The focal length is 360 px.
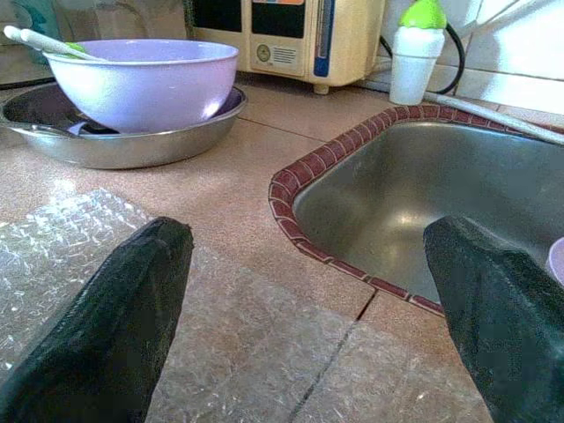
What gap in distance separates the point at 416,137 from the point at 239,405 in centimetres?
38.3

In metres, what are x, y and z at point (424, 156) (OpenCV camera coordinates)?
(0.172, -0.062, 0.427)

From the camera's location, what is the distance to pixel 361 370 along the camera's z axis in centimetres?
12.4

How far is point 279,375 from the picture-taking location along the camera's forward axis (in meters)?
0.121

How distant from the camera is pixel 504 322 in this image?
2.66 inches

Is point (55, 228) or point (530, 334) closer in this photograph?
point (530, 334)

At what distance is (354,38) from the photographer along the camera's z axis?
391mm

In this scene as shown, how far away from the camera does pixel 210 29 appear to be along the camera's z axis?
1.507 feet

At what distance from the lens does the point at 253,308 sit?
0.146m

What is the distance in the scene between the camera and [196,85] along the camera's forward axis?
255mm

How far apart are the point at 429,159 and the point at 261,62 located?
238 mm

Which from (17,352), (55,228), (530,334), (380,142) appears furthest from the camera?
(380,142)

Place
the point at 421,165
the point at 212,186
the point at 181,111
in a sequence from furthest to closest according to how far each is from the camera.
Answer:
the point at 421,165 > the point at 181,111 > the point at 212,186

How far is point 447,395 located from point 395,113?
0.349 m

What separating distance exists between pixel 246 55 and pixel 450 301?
0.423m

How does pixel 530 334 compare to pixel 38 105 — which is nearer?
pixel 530 334

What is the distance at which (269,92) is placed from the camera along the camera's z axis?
441 millimetres

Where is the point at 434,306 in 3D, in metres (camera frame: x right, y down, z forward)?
(0.065, 0.043, 0.152)

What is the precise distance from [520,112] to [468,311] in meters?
0.453

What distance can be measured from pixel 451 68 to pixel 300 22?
219 mm

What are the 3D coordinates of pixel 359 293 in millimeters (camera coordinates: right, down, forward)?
(34, 38, 156)

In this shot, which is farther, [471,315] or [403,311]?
[403,311]

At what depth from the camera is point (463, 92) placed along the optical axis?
1.561ft
